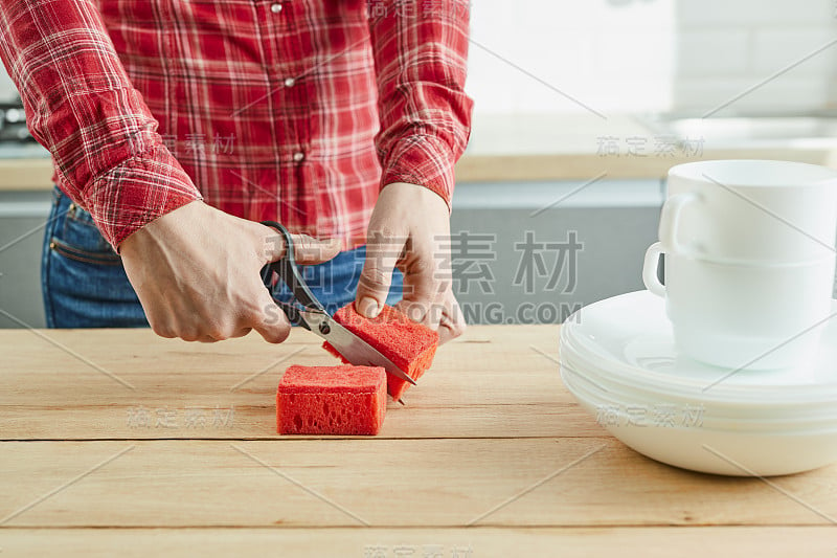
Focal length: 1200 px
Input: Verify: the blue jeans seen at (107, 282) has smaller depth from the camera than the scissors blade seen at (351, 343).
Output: No
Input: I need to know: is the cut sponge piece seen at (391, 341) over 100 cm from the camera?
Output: No
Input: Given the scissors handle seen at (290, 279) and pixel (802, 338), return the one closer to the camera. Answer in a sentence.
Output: Pretty sure it's pixel (802, 338).
